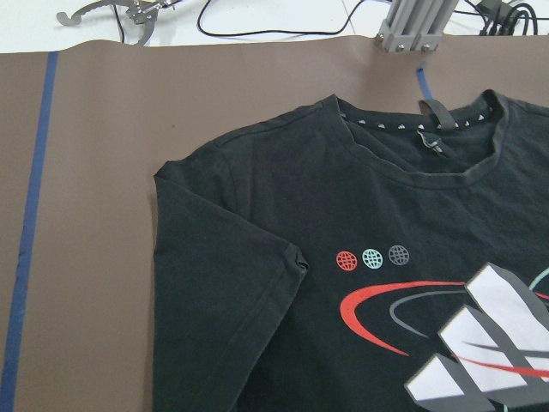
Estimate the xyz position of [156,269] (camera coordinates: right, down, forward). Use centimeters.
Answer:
(-9.4, 4.9, 31.8)

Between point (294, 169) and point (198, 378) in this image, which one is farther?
point (294, 169)

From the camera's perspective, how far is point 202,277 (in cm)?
31.7

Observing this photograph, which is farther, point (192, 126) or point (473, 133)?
point (473, 133)

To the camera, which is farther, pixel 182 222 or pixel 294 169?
pixel 294 169

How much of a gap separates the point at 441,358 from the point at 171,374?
20.2cm

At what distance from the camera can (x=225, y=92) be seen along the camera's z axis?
1.384 ft

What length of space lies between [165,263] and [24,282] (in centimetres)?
10.6

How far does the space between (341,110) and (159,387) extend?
306 millimetres

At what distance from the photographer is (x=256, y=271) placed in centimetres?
32.1

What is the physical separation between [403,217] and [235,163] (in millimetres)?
160

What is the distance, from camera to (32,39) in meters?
0.58

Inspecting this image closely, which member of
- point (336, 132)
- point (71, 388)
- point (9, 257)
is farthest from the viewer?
point (336, 132)

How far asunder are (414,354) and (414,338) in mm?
12

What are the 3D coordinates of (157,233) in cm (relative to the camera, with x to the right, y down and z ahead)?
(-9.8, 2.1, 33.3)

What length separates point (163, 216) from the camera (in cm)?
34.1

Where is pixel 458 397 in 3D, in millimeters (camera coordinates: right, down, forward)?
(135, 140, 293)

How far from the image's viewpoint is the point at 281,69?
1.462 feet

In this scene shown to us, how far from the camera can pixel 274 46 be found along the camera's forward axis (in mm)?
462

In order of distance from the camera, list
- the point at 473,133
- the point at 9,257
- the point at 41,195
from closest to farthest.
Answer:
the point at 9,257 < the point at 41,195 < the point at 473,133

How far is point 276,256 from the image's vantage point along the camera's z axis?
0.33 m

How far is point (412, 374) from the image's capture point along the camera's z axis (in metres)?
0.30

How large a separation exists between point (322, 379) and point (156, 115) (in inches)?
11.29
